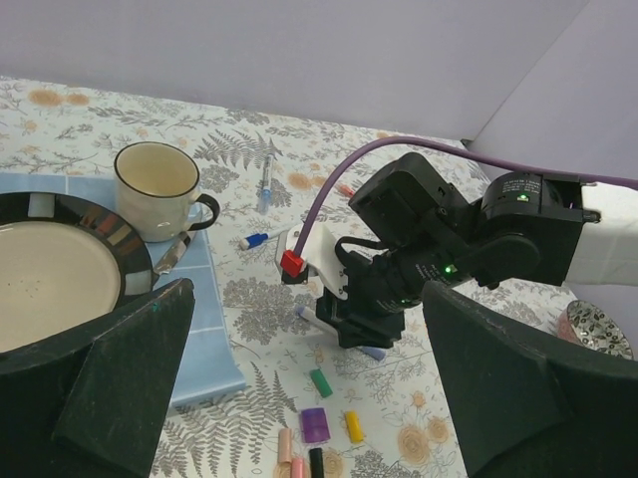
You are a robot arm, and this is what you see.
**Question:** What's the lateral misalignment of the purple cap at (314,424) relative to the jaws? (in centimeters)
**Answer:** 0.5 cm right

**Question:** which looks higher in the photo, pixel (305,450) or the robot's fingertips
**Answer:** the robot's fingertips

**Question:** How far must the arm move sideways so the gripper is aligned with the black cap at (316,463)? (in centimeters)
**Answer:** 0.7 cm right

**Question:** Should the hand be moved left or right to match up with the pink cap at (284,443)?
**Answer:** left

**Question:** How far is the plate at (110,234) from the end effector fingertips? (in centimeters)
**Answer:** ~35.9 cm

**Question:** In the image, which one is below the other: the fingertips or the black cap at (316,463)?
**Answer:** the black cap at (316,463)

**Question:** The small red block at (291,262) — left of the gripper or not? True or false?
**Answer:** true

